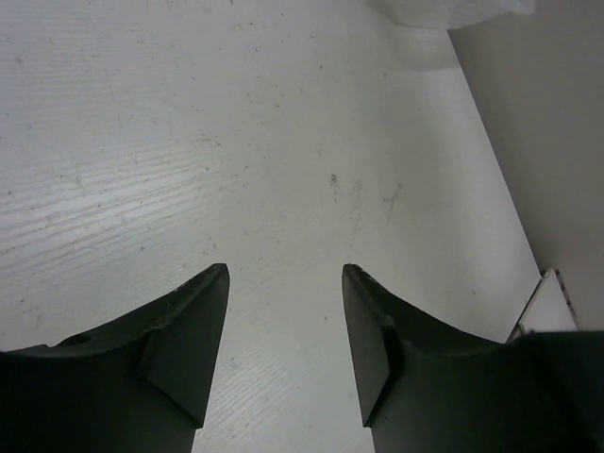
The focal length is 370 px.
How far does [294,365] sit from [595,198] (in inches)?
21.93

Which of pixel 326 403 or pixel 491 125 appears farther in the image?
pixel 491 125

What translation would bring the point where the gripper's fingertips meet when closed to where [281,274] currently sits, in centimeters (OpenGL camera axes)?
(-0.5, -1.3, -10.9)

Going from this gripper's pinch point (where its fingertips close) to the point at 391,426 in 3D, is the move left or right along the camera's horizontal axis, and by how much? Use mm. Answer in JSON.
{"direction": "right", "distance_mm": 25}

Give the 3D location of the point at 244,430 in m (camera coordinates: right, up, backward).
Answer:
(-0.030, -0.118, -0.217)

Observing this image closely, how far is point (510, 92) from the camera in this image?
56.9 centimetres

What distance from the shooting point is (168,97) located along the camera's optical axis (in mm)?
231

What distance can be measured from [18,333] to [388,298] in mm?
160

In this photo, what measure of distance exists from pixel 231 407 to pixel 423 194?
29.7cm

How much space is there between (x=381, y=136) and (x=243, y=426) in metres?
0.292

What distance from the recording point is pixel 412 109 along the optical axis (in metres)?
0.431

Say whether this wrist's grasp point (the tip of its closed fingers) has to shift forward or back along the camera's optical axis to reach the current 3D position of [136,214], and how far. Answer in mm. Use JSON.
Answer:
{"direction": "forward", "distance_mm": 54}

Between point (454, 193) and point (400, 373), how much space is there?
427 millimetres

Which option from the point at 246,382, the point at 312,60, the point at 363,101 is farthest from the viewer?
the point at 363,101

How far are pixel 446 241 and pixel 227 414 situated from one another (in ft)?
1.009

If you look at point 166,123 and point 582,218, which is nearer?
point 166,123

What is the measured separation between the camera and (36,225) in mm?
173

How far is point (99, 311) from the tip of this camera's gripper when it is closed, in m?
0.101

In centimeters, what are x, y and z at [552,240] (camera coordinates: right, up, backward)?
(42.7, -1.4, -60.3)

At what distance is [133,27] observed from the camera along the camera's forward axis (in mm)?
226

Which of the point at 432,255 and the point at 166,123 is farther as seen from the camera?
the point at 432,255

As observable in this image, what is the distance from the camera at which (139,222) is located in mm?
203

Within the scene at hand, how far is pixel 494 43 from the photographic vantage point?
0.562 m

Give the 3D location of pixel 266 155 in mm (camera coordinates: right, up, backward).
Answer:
(-21, 57, -273)

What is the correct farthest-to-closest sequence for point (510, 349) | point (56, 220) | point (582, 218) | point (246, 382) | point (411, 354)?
point (582, 218)
point (246, 382)
point (56, 220)
point (411, 354)
point (510, 349)

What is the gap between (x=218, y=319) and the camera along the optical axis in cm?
13.9

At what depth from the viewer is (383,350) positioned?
0.082m
